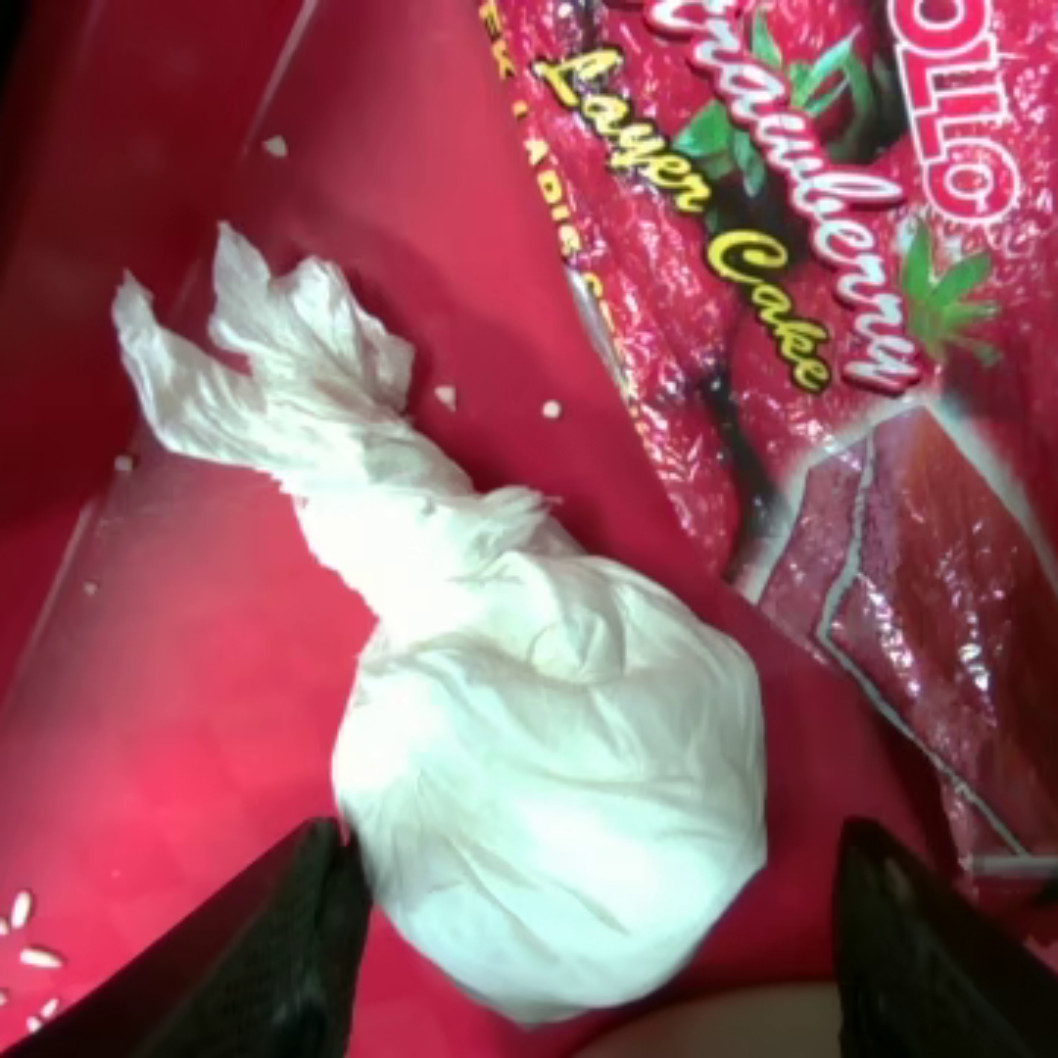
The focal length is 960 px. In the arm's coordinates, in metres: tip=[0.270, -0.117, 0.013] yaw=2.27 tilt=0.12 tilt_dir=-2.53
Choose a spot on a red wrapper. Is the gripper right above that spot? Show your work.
Red wrapper: at (841, 171)
Spot straight below the gripper: (590, 868)
Error right in the picture ≈ 0.023 m
Error up in the picture ≈ 0.066 m
Picture right, in the arm's axes = (cos(yaw), sin(yaw)) = (cos(2.27), sin(2.27)) = (-0.644, 0.765)
Picture up, in the arm's axes = (-sin(yaw), cos(yaw)) = (-0.765, -0.644)
Move = error right * picture right + error up * picture up = 0.023 * (-0.644, 0.765) + 0.066 * (-0.765, -0.644) = (-0.065, -0.025) m
Goal = tip + move = (0.270, -0.117) + (-0.065, -0.025) = (0.205, -0.142) m
Length of the move = sqrt((-0.065)^2 + (-0.025)^2) = 0.070 m
Lined up (within 0.02 m)? 0.070 >= 0.02, so no
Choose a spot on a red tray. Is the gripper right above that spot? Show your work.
Red tray: at (77, 689)
Spot straight below the gripper: (590, 868)
Error right in the picture ≈ -0.060 m
Error up in the picture ≈ 0.008 m
Picture right, in the arm's axes = (cos(yaw), sin(yaw)) = (cos(2.27), sin(2.27)) = (-0.644, 0.765)
Picture up, in the arm's axes = (-sin(yaw), cos(yaw)) = (-0.765, -0.644)
Move = error right * picture right + error up * picture up = -0.060 * (-0.644, 0.765) + 0.008 * (-0.765, -0.644) = (0.033, -0.051) m
Goal = tip + move = (0.270, -0.117) + (0.033, -0.051) = (0.303, -0.168) m
Length of the move = sqrt(0.033^2 + (-0.051)^2) = 0.061 m
Lined up (within 0.02 m)? 0.061 >= 0.02, so no
